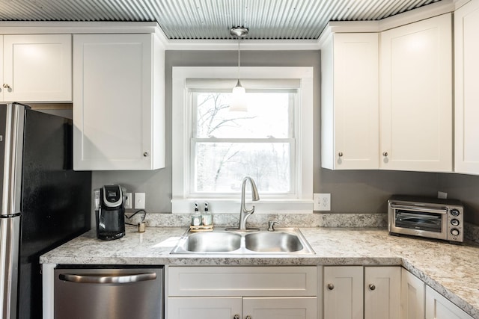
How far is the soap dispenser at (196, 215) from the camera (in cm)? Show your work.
Opposite edges: (197, 202), (195, 226)
Actual span ≈ 17.7 cm
Span in the image = √((197 - 195)² + (226 - 202)²) = 24 px
Focal length ≈ 270 px
Distance from the camera = focal length × actual span / span in the image = 270 × 17.7 / 24 = 199.1 cm
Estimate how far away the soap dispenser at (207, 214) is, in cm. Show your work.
Opposite edges: (207, 202), (207, 225)
Actual span ≈ 17.4 cm
Span in the image = 225 - 202 = 23 px
Distance from the camera = focal length × actual span / span in the image = 270 × 17.4 / 23 = 204.3 cm
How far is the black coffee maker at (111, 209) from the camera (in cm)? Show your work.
Opposite edges: (109, 184), (109, 240)
Actual span ≈ 36.8 cm
Span in the image = 240 - 184 = 56 px
Distance from the camera = focal length × actual span / span in the image = 270 × 36.8 / 56 = 177.4 cm
